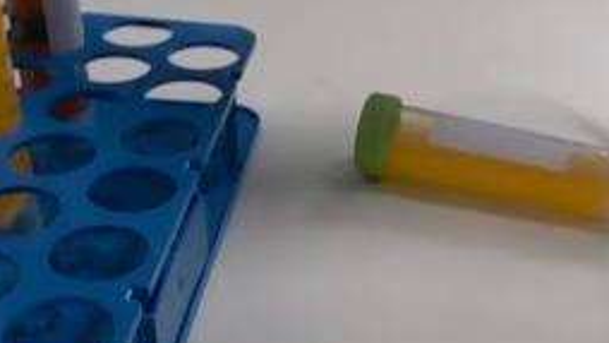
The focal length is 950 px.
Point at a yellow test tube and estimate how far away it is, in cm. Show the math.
Pixel: (521, 171)
Edges: (486, 204), (505, 128)
Span in the image = sqrt((505 - 486)^2 + (204 - 128)^2) = 78 px
Real span: about 3.2 cm
Depth = focal length * real span / span in the image = 950 * 3.2 / 78 = 39.0 cm
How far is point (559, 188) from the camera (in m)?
0.374
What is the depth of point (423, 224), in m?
0.371
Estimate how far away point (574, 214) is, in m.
0.379
